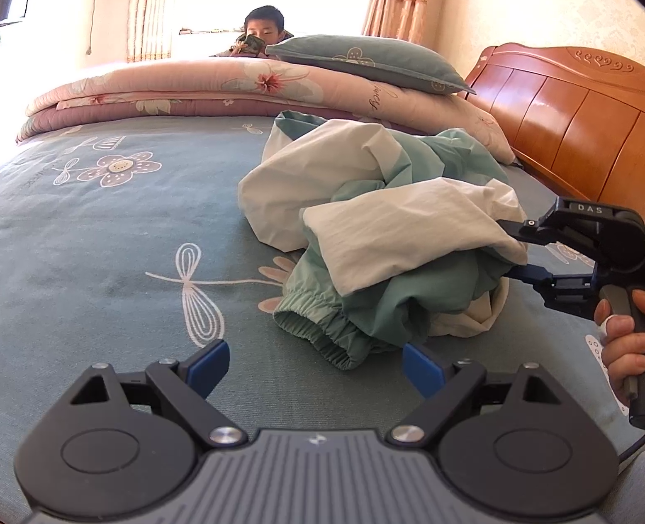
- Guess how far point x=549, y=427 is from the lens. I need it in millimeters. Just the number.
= 51
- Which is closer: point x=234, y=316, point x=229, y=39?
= point x=234, y=316
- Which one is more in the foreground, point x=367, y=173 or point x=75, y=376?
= point x=75, y=376
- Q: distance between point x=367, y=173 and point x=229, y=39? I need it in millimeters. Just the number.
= 2470
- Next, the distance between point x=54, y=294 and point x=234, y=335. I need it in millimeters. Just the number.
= 201
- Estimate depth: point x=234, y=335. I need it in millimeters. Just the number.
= 240
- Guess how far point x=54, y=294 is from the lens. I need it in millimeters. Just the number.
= 224
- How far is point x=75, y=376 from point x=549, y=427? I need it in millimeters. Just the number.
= 278
